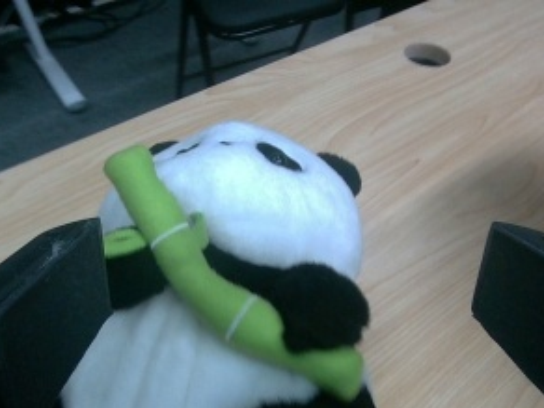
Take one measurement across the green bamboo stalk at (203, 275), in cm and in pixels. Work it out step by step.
True size ≈ 9.6 cm
Endpoints: (117, 193), (318, 385)
Size in pixels = √((318 - 117)² + (385 - 193)²) = 278 px
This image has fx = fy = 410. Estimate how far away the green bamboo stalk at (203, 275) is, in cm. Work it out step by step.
Depth = focal length · true size / size in pixels = 410 · 9.6 / 278 = 14.2 cm
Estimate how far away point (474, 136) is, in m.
0.356
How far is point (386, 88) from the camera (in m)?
0.402
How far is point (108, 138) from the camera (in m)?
0.359
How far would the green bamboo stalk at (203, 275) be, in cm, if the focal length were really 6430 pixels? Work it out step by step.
Depth = focal length · true size / size in pixels = 6430 · 9.6 / 278 = 222.0 cm
